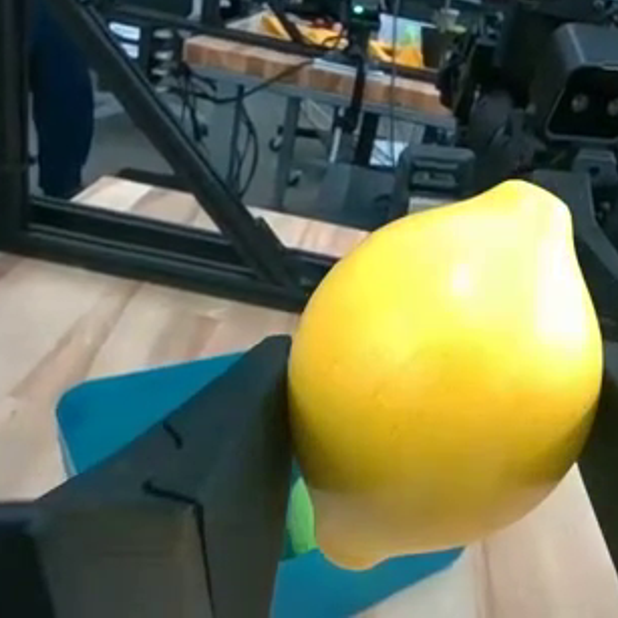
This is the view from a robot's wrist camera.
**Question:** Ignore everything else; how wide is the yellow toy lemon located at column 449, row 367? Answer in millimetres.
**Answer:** 43 millimetres or so.

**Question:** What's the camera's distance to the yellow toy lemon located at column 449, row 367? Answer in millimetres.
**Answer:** The yellow toy lemon located at column 449, row 367 sits about 80 millimetres away.

